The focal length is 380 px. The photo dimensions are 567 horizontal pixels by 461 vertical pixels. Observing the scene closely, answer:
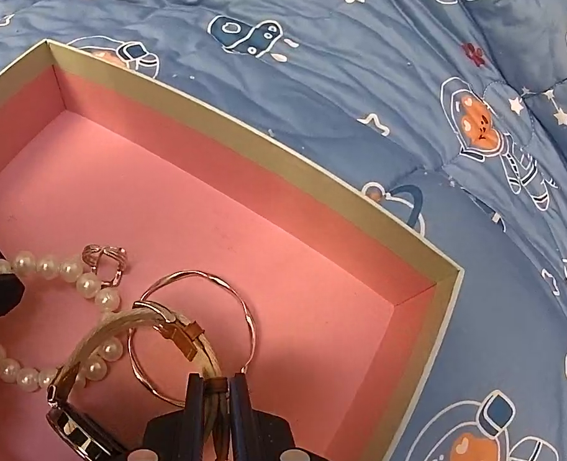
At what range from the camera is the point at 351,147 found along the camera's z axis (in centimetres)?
19.9

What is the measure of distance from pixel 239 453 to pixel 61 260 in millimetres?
108

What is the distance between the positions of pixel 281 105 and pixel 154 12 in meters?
0.13

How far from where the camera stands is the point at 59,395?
10.3cm

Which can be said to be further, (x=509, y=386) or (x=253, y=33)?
(x=253, y=33)

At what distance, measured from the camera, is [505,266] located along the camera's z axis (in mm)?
174

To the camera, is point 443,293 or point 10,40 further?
point 10,40

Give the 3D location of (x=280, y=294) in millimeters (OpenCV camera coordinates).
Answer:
(-1, 26, 156)

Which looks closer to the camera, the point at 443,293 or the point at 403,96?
the point at 443,293

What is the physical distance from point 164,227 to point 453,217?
0.448 feet

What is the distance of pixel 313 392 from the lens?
0.14 metres

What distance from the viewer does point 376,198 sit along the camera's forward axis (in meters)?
0.18

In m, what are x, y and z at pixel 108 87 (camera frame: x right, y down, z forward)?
(-0.071, -0.064, 0.144)

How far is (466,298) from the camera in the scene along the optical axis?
16.5 cm

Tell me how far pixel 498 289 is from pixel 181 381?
15.5 cm

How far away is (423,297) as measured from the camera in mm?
145

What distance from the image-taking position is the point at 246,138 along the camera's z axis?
134mm
